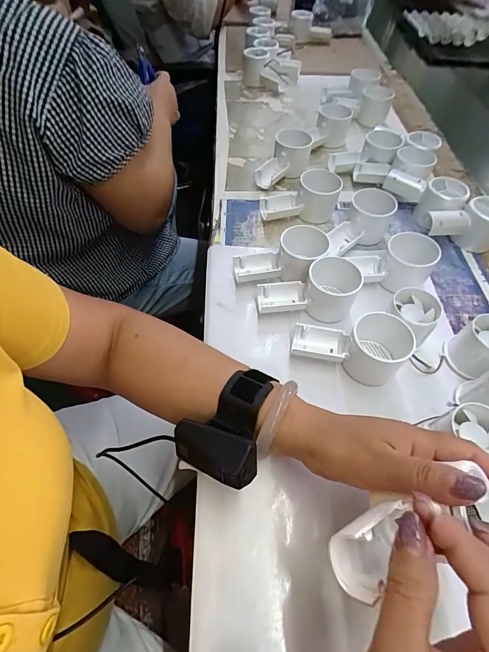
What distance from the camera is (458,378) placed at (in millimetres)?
374

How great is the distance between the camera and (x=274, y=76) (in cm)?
74.9

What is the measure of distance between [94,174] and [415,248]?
40.9 centimetres

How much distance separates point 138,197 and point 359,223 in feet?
1.09

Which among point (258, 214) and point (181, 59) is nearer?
point (258, 214)

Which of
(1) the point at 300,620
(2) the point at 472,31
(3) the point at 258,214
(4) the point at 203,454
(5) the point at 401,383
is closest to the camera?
(4) the point at 203,454

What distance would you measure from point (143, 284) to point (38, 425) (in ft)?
1.51

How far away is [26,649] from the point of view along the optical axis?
18.2cm

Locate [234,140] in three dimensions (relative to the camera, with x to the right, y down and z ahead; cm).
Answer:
(-2.0, -35.4, 66.2)

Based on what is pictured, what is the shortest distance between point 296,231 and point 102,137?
0.26 meters

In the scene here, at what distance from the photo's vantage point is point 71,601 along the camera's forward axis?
11.90 inches

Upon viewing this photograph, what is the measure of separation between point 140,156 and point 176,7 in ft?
2.18

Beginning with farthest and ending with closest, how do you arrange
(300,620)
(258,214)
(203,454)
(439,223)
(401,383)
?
(258,214), (439,223), (401,383), (300,620), (203,454)

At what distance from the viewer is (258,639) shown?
24.3 centimetres

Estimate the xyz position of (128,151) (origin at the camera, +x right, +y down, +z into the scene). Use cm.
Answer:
(-14.6, -21.9, 43.5)

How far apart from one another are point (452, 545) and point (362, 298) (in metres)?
0.30

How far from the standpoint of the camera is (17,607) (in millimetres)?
184

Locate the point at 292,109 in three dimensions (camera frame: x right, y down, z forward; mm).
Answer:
(100, -448, 718)

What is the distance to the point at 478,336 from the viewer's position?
1.169 ft

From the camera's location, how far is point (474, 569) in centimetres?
14.9

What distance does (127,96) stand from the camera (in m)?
0.40

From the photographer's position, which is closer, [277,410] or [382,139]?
[277,410]

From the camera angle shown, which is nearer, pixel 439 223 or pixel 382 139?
pixel 439 223
